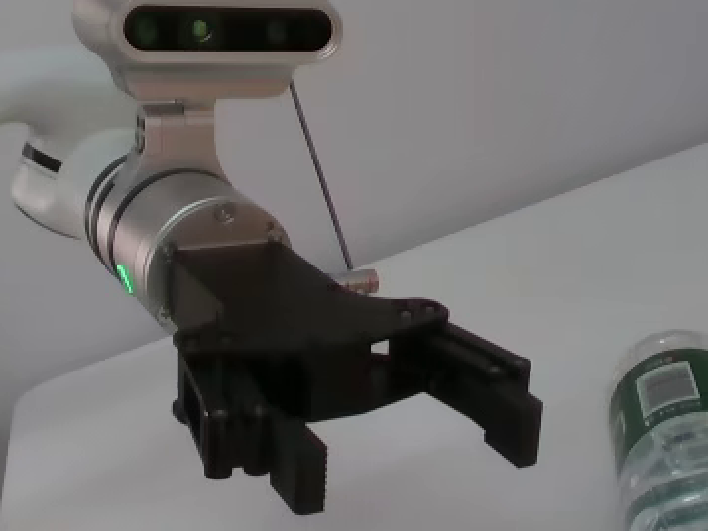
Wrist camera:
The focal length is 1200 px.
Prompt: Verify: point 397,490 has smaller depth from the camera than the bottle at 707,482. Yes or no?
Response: no

